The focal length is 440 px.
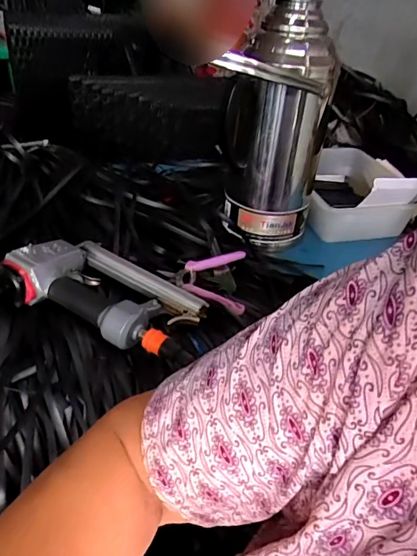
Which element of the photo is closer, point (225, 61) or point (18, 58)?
point (225, 61)

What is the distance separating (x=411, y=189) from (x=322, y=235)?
16.3cm

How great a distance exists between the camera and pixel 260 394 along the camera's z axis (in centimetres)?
23.2

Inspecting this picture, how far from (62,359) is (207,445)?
30.2cm

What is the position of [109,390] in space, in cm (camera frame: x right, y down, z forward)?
(-11.6, 13.1, 51.4)

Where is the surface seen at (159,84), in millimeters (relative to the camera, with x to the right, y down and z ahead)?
(-121, -478, 1094)

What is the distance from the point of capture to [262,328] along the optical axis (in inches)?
9.81

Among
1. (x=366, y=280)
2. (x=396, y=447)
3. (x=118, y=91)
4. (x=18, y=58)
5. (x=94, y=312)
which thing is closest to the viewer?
(x=396, y=447)

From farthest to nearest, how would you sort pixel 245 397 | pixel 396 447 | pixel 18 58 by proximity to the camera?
pixel 18 58
pixel 245 397
pixel 396 447

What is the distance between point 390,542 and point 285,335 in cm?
10.0

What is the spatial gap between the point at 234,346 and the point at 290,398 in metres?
0.054

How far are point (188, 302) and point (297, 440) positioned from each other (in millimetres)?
379

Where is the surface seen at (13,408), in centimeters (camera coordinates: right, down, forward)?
(-22.0, 14.7, 49.5)

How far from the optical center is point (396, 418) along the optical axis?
0.180m

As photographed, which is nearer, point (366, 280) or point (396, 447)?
point (396, 447)

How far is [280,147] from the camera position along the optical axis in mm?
733

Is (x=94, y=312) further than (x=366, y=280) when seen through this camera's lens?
Yes

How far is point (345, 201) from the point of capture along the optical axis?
0.854m

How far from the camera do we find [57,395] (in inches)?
19.10

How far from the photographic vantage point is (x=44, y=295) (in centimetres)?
55.4

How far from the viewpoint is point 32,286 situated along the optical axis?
21.39 inches

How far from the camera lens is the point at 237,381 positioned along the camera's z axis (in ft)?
0.798

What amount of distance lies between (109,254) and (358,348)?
0.495 m
